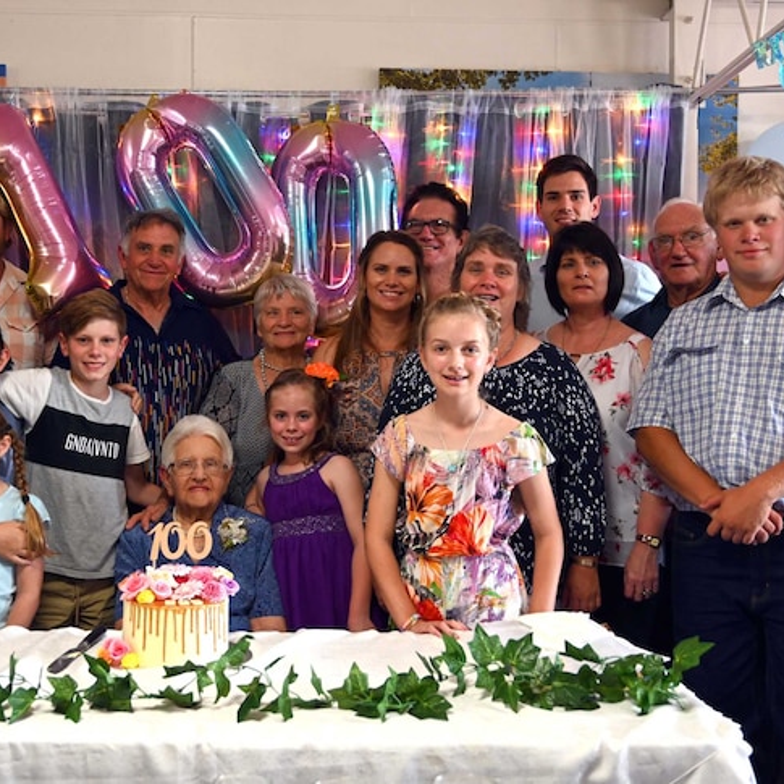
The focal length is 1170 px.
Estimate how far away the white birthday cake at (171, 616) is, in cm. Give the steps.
Edge pixels: (117, 586), (238, 586)
Real size ≈ 22.2 cm
Apparent size = 238 - 117 = 121 px
Depth = focal length × real size / apparent size = 1170 × 22.2 / 121 = 214.7 cm
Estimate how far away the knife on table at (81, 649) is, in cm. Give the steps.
Edge pixels: (49, 673), (107, 626)
Real size ≈ 14.1 cm
Apparent size = √((107 - 49)² + (673 - 626)²) = 75 px
Depth = focal length × real size / apparent size = 1170 × 14.1 / 75 = 220.0 cm
